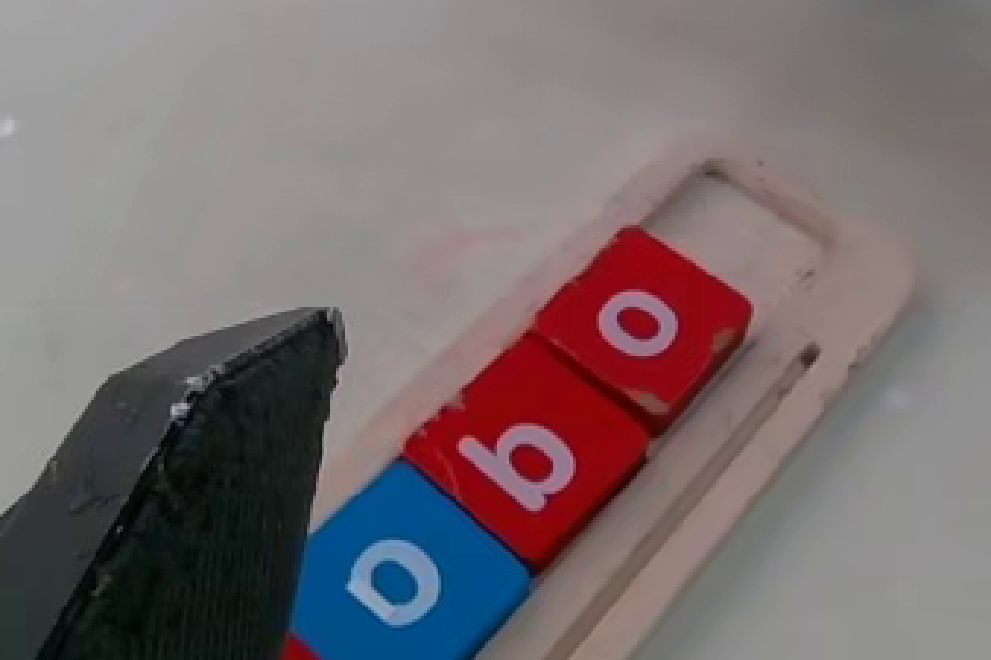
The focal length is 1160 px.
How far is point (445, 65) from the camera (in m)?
0.262
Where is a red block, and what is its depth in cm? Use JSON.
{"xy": [533, 448], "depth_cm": 19.8}
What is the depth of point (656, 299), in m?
0.217
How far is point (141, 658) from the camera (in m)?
0.065
